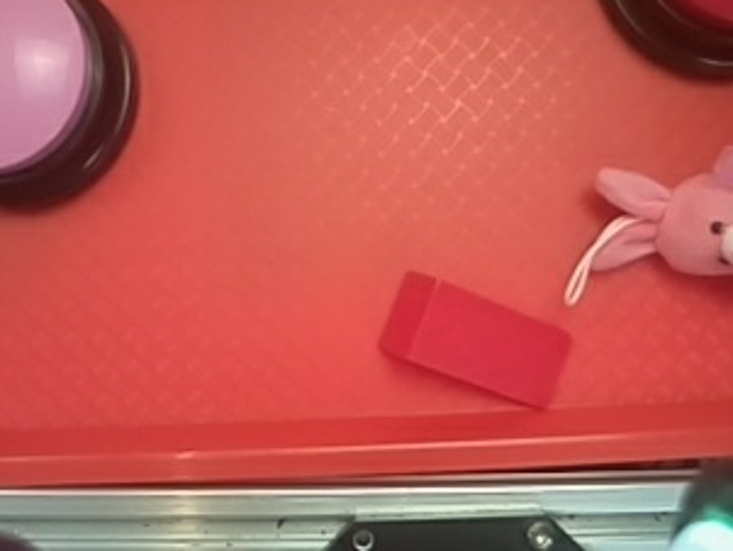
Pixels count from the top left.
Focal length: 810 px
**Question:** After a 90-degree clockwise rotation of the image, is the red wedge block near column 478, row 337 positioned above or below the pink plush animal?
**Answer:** above

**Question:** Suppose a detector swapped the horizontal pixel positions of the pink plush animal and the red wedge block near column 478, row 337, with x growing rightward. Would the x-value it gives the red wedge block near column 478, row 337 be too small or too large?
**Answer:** too large

